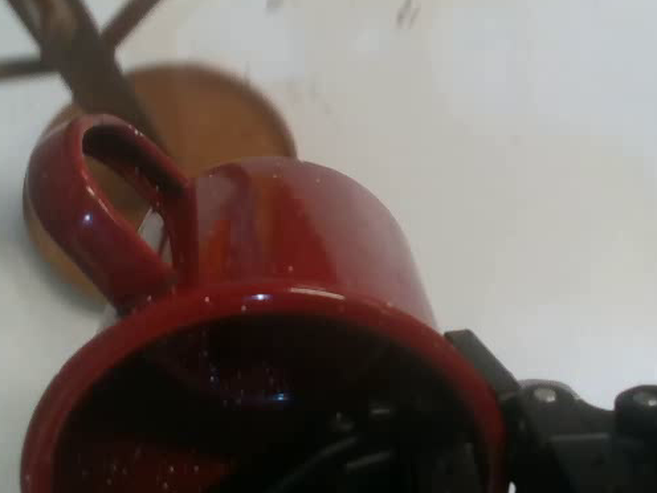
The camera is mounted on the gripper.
Query: Compare the point at (78,233) with the point at (419,166): which one is closer to the camera?
Result: The point at (78,233)
Query: the point at (602,259) further than 54 cm from cam
Result: No
Query: How far back from the lens is the point at (496,345)? No need to be exact.
Result: 41 cm
Query: Can you tell how far the point at (180,316) is from the camera? No need to be exact.
Result: 12 cm
Query: So how far away from us is the point at (655,119) in this picture? No need to be exact.
Result: 45 cm
Query: Where along the depth axis is the point at (651,345), counting from the camera? No need to be exact.
Result: 40 cm
